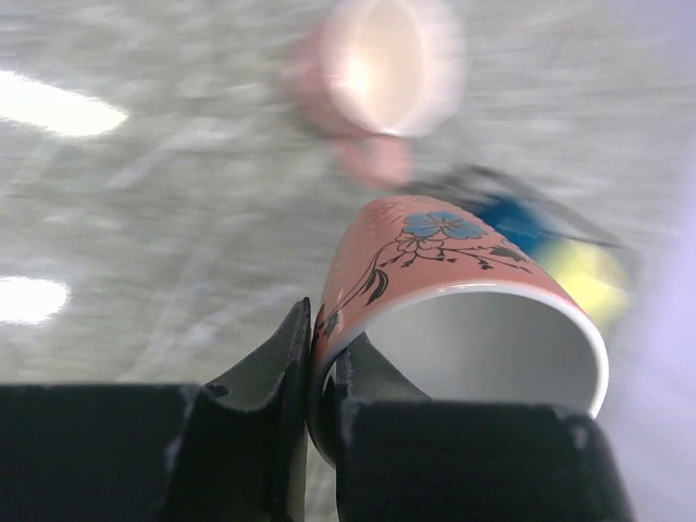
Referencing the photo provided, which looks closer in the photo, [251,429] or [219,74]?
[251,429]

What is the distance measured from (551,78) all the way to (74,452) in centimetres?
57.8

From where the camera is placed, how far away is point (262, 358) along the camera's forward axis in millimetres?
96

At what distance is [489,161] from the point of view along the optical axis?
47.2 cm

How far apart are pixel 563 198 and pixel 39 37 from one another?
560mm

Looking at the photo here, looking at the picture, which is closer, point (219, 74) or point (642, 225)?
point (219, 74)

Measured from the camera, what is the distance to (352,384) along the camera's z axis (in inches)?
3.17

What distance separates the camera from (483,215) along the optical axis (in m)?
0.330

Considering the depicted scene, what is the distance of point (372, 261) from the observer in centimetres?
12.2

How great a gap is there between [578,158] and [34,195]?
0.583 meters

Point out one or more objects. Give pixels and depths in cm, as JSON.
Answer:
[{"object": "pink mug", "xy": [435, 273], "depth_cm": 10.2}]

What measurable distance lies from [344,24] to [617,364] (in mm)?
794

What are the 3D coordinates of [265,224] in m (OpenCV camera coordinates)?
(-0.068, -0.033, 0.360)

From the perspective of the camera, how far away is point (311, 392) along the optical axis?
3.12 inches

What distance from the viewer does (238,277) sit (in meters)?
0.359

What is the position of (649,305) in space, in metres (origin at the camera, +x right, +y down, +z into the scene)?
(0.543, 0.074, 0.754)

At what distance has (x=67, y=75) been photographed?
0.271 metres

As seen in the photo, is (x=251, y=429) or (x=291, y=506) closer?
(x=251, y=429)
